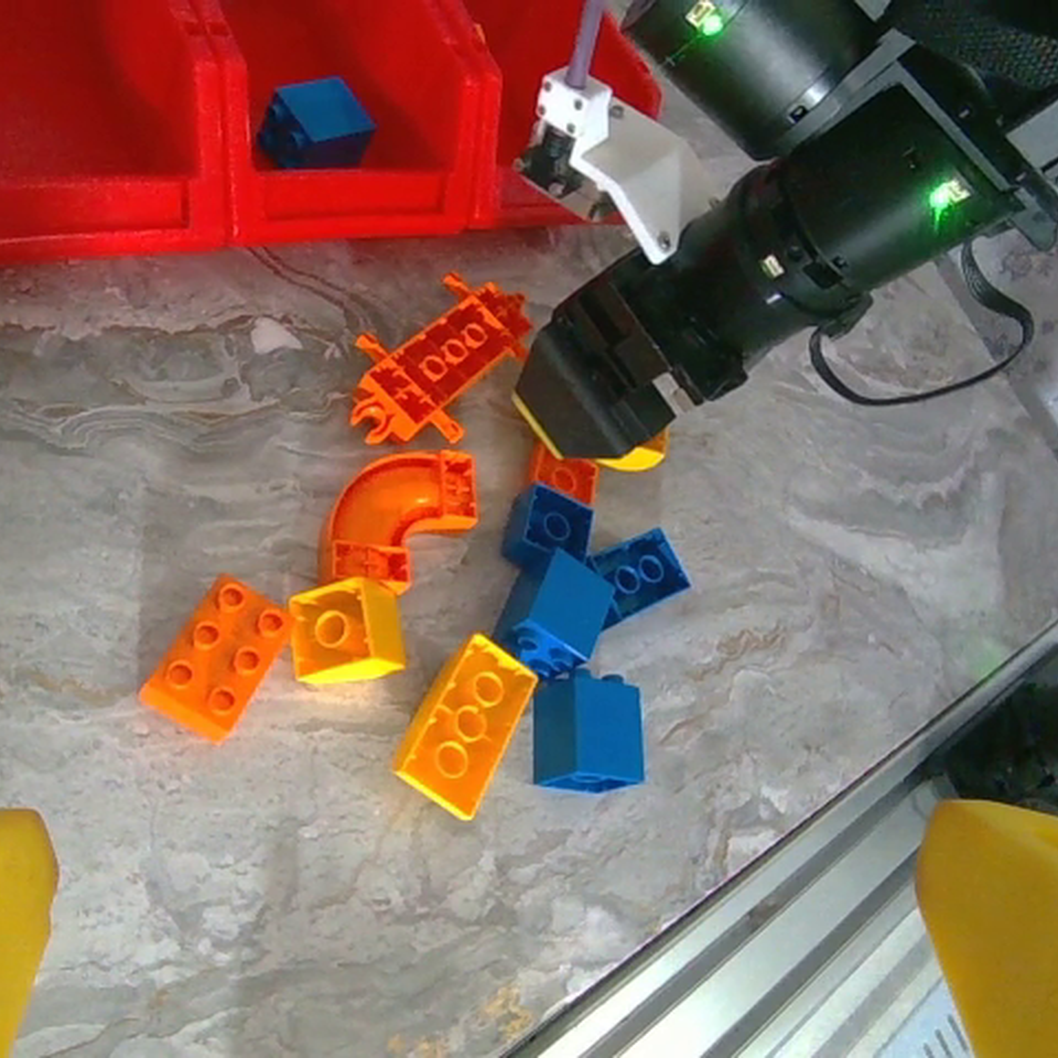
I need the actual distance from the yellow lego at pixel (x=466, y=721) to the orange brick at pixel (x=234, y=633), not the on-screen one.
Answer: about 9.2 cm
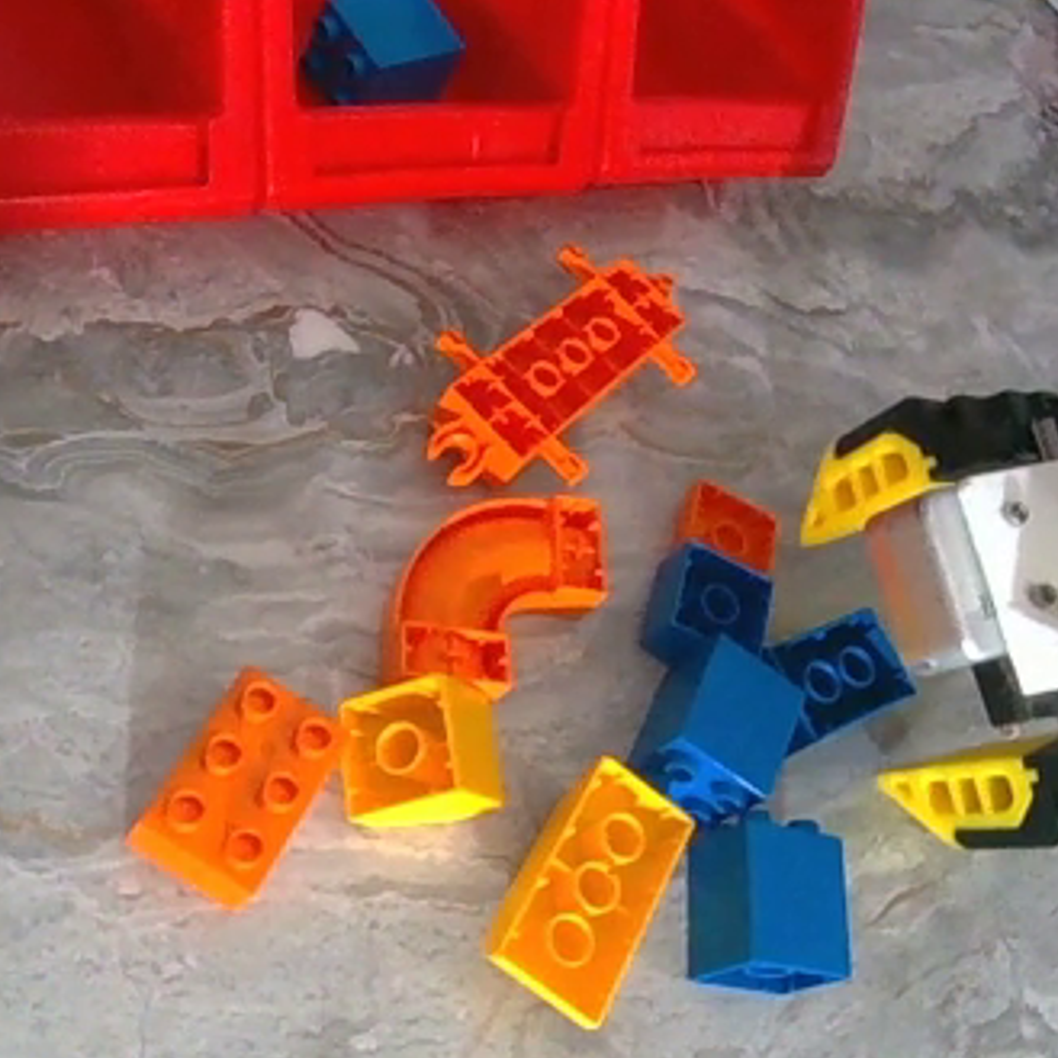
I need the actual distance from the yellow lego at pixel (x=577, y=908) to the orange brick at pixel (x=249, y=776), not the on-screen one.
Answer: about 9.0 cm
